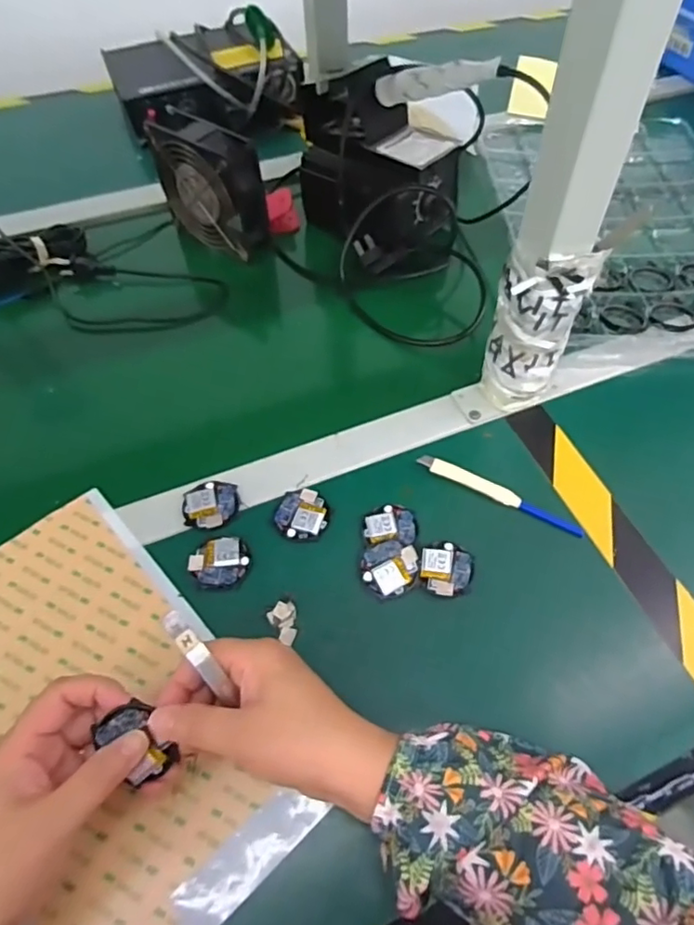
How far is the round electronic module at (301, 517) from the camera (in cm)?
44.6
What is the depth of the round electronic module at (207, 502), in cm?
44.8
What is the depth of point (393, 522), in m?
0.434
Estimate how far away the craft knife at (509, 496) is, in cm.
46.5
